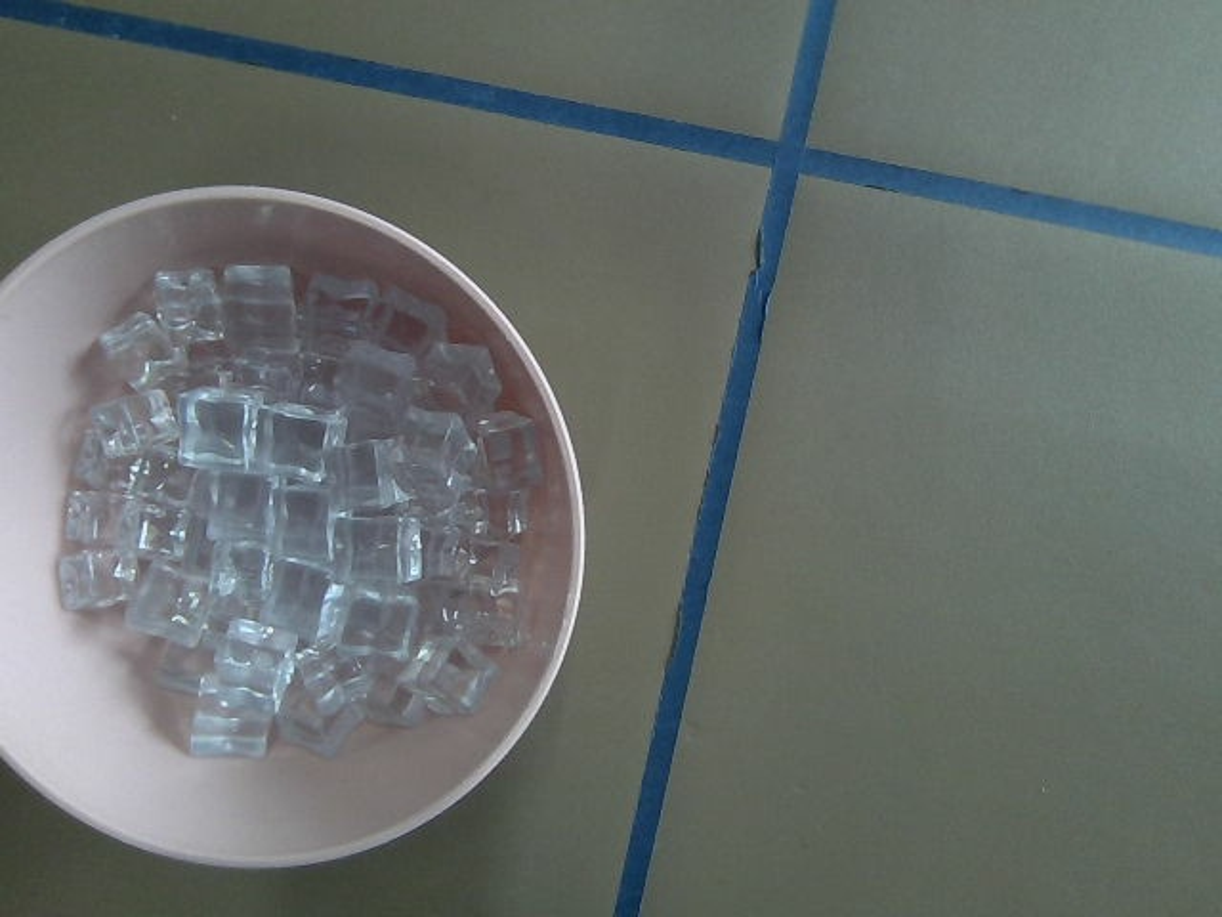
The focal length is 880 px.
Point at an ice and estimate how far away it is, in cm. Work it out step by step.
Position in the image: (134, 421)
Opposite edges: (100, 435), (173, 410)
Size in the image = √((173 − 100)² + (435 − 410)²) = 77 px
Actual size ≈ 2.7 cm
Depth = focal length × actual size ÷ size in the image = 880 × 2.7 ÷ 77 = 30.9 cm
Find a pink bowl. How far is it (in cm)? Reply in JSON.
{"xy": [90, 734], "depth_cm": 29.1}
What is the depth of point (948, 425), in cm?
34.5
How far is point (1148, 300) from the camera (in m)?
0.340
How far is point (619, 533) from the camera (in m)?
0.351
